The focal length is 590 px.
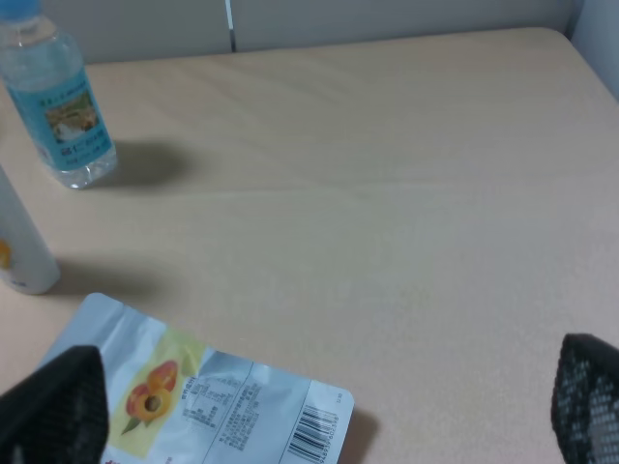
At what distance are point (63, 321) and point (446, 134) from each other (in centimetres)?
38.0

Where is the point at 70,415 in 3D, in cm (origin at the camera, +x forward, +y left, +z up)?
(9.8, 4.0, -3.0)

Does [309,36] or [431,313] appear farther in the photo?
[309,36]

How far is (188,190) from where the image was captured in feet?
1.73

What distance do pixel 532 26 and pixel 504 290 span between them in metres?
0.41

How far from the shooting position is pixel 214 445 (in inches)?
13.86

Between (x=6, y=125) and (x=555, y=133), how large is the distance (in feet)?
1.77

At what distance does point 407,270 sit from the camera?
468 mm

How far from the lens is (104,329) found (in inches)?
15.88

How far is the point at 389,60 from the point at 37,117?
0.37 metres

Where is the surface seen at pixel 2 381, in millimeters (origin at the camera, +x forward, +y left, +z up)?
(408, 212, -102)

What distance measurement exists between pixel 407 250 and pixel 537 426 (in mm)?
162

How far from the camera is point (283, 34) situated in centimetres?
67.2

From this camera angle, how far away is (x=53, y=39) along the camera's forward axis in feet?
1.47

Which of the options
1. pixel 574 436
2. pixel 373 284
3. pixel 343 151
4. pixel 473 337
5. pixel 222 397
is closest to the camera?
pixel 574 436

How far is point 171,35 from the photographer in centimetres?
65.5

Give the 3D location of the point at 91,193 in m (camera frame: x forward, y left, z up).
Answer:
(0.525, 0.195, 0.034)

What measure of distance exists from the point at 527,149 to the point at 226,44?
0.35 m

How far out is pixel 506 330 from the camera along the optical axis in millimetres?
432

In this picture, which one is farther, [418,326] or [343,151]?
[343,151]

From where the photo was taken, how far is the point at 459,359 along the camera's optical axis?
417 millimetres

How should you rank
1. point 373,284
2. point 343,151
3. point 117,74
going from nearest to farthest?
point 373,284, point 343,151, point 117,74

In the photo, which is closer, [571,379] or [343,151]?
[571,379]
